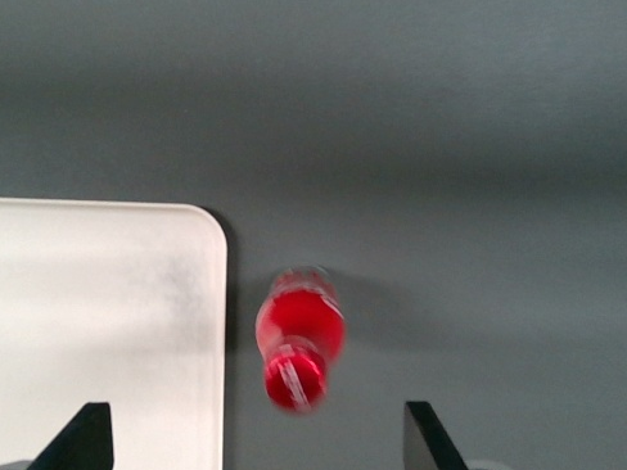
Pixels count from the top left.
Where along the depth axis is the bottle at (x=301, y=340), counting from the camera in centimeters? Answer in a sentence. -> It's 23.2 cm away.
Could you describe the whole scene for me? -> A small red bottle with a shiny red cap stands on a plain dark grey surface, seen from above. To its left is part of a white tray or board with a rounded corner. Two dark gripper fingertips poke in along the bottom edge.
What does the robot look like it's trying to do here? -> Probably picking something up
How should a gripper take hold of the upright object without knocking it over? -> Centre the fingers on either side of it and close them gently.
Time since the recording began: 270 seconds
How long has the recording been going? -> It has been going for 270 seconds.
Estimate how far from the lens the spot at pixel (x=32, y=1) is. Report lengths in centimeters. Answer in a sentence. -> It's 35.7 cm away.
